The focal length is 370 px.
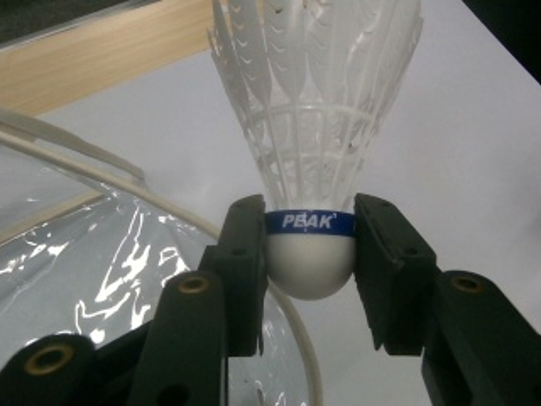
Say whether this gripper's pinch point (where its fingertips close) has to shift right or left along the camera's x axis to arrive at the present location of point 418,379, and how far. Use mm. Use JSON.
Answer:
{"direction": "right", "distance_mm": 129}

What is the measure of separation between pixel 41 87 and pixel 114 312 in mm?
247

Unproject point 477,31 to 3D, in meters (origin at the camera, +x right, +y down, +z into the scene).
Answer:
(0.300, -0.249, 0.525)

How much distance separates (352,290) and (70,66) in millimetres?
379

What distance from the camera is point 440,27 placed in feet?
1.680

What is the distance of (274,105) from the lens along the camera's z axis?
7.7cm

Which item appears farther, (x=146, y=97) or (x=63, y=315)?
(x=146, y=97)

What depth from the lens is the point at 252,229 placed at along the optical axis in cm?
8.6

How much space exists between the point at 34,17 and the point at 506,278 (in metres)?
1.409

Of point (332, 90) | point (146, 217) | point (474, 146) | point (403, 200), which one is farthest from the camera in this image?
point (474, 146)

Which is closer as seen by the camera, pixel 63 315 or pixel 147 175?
pixel 63 315

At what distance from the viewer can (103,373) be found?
0.205 ft

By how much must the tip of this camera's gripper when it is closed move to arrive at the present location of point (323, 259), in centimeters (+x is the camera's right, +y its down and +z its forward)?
(0.2, 0.6, -2.7)

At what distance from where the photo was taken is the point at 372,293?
83mm

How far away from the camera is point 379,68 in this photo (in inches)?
2.97

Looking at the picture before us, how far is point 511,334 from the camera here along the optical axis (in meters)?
0.056

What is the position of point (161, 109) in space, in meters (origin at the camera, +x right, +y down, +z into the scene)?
(-0.113, -0.098, 0.382)

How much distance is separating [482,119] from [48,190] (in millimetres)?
506

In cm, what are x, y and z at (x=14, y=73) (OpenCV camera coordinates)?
(-26.6, -13.4, 38.0)

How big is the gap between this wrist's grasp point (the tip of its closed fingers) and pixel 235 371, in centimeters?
24.2

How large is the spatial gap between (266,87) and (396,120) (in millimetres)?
403

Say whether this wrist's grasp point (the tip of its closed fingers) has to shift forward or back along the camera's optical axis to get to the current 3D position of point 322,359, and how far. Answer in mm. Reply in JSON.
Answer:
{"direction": "forward", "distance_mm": 217}

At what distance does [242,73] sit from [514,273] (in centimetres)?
44.2

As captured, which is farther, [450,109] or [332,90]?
[450,109]

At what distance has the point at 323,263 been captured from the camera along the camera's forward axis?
8.6 cm

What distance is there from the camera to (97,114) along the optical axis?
366mm

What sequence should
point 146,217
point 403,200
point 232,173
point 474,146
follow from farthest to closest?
point 474,146 > point 403,200 > point 232,173 > point 146,217
